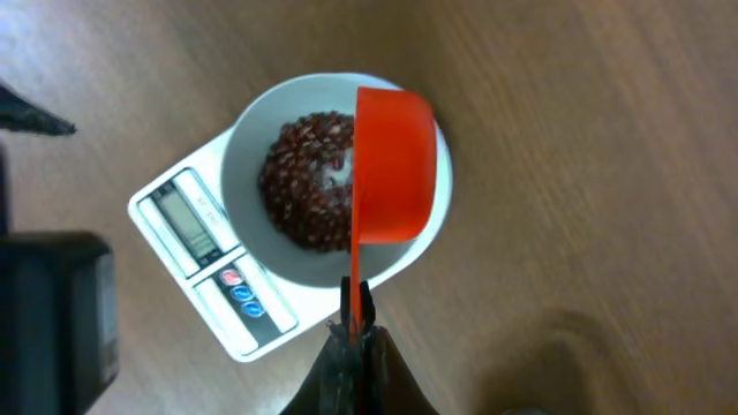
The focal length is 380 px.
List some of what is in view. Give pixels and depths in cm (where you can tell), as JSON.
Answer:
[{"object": "orange-red scoop", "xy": [392, 161]}, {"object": "white bowl", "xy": [242, 183], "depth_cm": 22.8}]

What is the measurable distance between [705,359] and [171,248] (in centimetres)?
44.8

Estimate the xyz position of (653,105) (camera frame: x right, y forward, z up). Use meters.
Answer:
(0.232, 0.298, 0.082)

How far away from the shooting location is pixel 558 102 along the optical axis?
0.970 ft

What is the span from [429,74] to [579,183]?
150 millimetres

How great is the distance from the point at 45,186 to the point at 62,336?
289 mm

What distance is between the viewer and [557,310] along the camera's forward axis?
31.0cm

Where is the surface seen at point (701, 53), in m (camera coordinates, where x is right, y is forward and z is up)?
(0.268, 0.296, 0.122)

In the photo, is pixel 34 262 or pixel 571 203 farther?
pixel 571 203

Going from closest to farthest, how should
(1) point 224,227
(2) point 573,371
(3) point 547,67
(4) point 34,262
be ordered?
(4) point 34,262 < (1) point 224,227 < (3) point 547,67 < (2) point 573,371

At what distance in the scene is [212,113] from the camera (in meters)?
0.287

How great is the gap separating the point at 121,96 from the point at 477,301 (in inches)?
12.72

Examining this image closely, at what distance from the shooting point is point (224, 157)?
20.6cm

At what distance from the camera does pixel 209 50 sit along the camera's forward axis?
28.3 centimetres

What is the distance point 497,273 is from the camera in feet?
1.002

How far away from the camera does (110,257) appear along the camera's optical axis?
9.1cm

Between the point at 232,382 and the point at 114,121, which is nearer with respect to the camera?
the point at 114,121

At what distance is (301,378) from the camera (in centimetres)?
30.7
